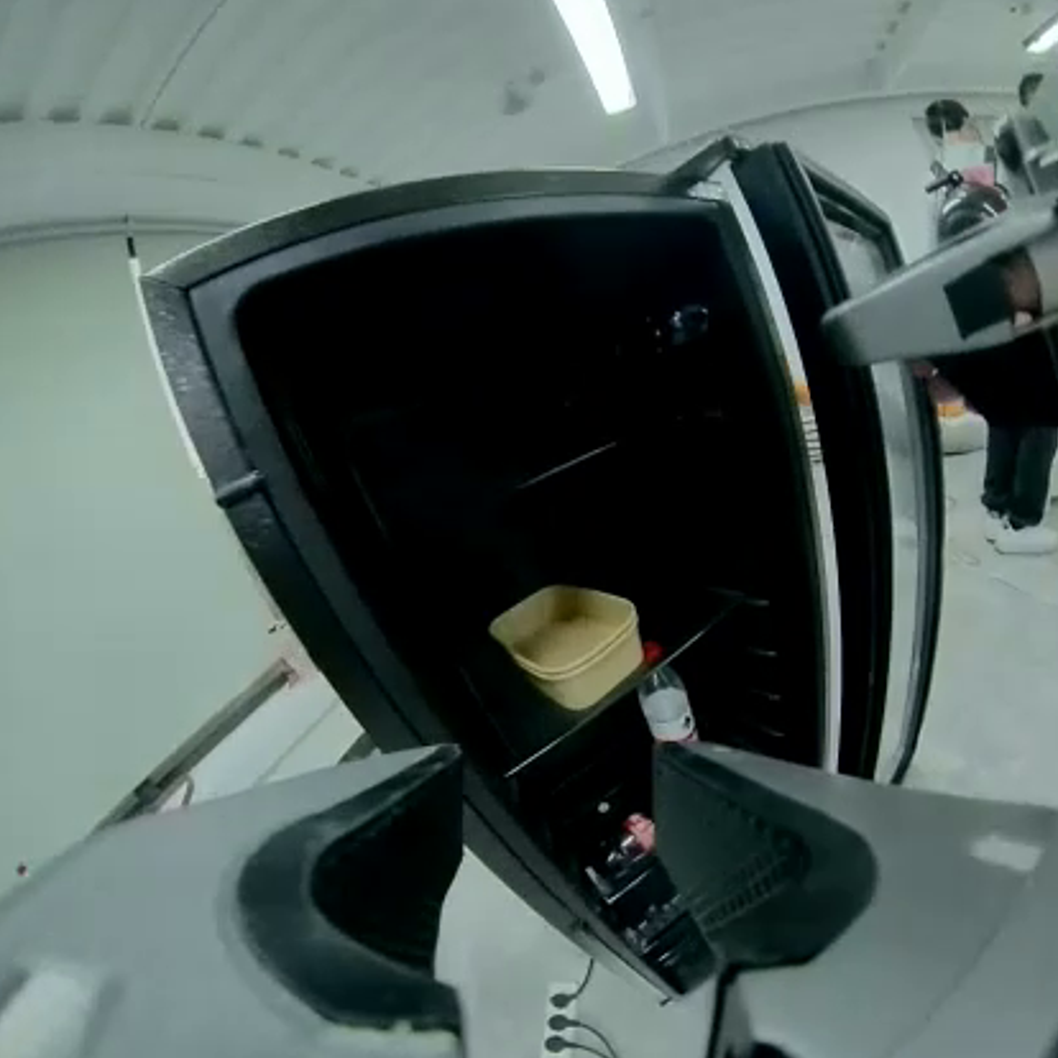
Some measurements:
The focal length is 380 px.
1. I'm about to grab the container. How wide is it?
13.0 cm
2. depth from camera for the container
42.9 cm
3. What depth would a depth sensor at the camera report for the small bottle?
48.6 cm
